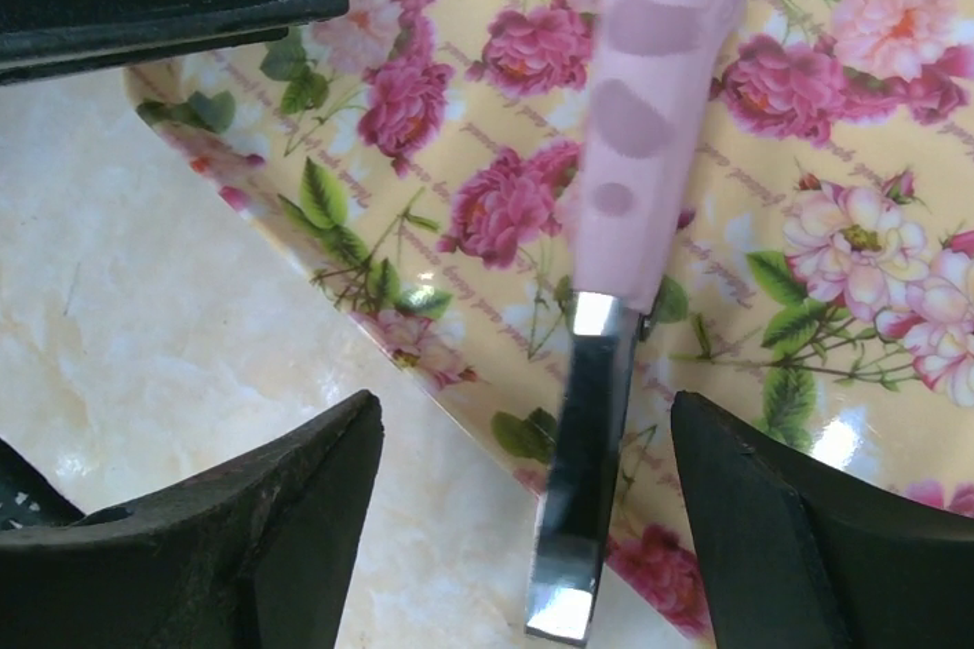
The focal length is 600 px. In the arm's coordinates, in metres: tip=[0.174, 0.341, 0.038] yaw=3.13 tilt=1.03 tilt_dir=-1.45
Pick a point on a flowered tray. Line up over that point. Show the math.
Flowered tray: pixel (892, 305)
Going straight down, the gripper lands at: (547, 405)
Offset right in the image: about 0.092 m
Offset up in the image: about 0.026 m
Image right, in the arm's axes = (cos(yaw), sin(yaw)) = (cos(3.13), sin(3.13)) = (-1.000, 0.012)
Image up, in the arm's axes = (-sin(yaw), cos(yaw)) = (-0.012, -1.000)
Move = offset right * image right + offset up * image up = 0.092 * (-1.000, 0.012) + 0.026 * (-0.012, -1.000) = (-0.092, -0.025) m
Goal = tip + move = (0.174, 0.341) + (-0.092, -0.025) = (0.082, 0.316) m
Length of the move = sqrt((-0.092)^2 + (-0.025)^2) = 0.095 m
Lined up before the move (within 0.02 m)? 0.095 >= 0.02, so no
